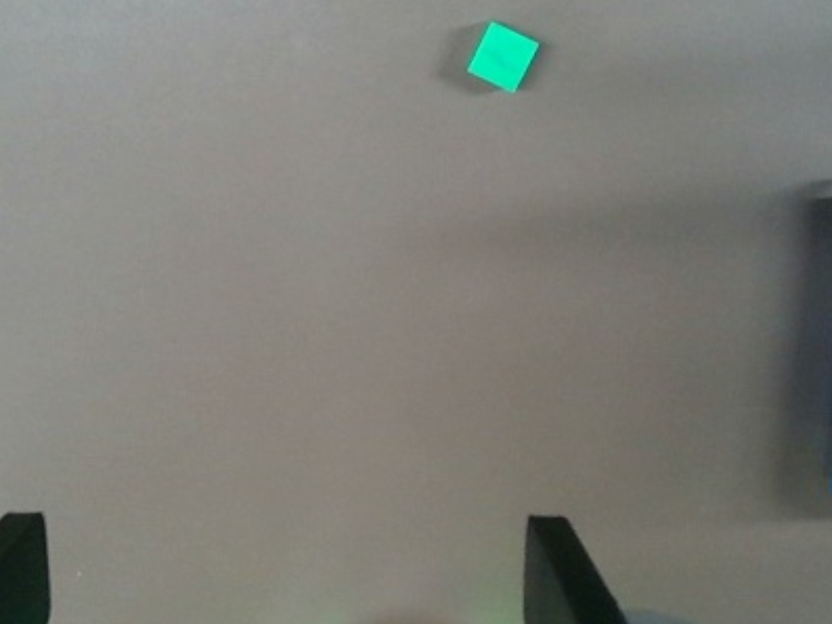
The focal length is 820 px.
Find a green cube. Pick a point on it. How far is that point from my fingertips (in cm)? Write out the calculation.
Where the fingertips would meet: pixel (288, 569), depth ≈ 16.4 cm
Green cube: pixel (504, 55), depth ≈ 55.1 cm
Ahead = object depth − fingertip depth = 55.1 − 16.4 = 38.7 cm
Right of the fingertips ≈ 12.2 cm
Down from the fingertips ≈ -20.3 cm
Straight-line distance = √(ahead² + right² + down²) = √(38.7² + 12.2² + (-20.3)²) = 45.4 cm
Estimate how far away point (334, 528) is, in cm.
67.9
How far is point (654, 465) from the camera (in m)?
0.64
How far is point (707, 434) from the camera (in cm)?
63.0
